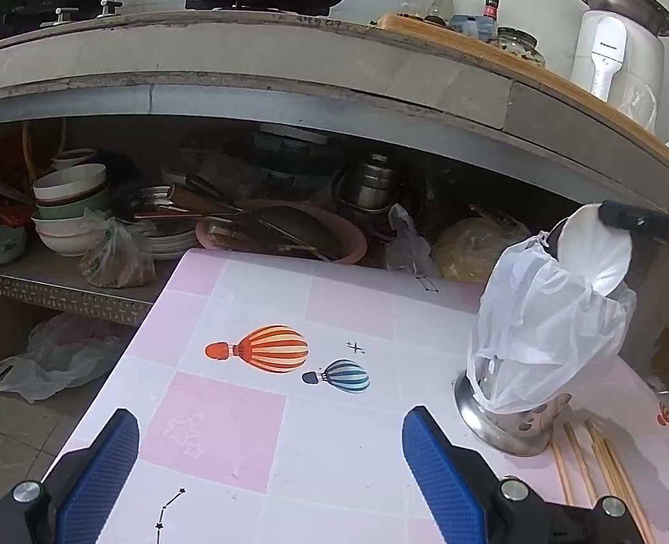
Please determine how far apart pixel (321, 124) and pixel (459, 522) are. In cm, please.
=> 39.1
depth check: pixel (321, 124) beyond pixel (196, 437)?
=> Yes.
How far from the camera would you say pixel (200, 457) is in cm?
=> 23.7
camera to pixel (459, 522) distance pls
In cm, please.
=> 7.2
